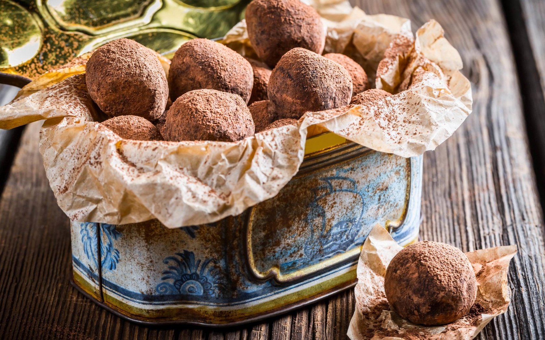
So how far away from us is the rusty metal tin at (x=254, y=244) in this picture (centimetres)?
Around 30.4 centimetres
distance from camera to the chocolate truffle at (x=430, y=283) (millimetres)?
Around 296 millimetres
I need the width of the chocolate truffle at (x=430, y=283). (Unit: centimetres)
Around 3.1 centimetres
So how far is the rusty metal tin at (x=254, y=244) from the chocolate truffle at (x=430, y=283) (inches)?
Around 2.4 inches
